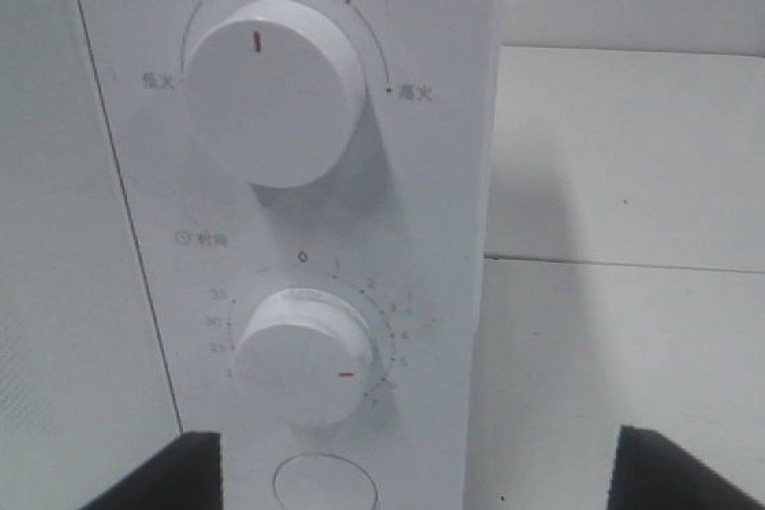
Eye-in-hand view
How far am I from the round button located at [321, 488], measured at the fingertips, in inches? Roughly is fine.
5 inches
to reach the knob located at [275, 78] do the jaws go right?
Nope
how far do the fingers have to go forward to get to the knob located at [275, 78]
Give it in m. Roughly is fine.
0.05 metres
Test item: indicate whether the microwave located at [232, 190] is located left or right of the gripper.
Left
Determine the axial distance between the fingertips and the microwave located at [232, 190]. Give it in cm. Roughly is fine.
8 centimetres
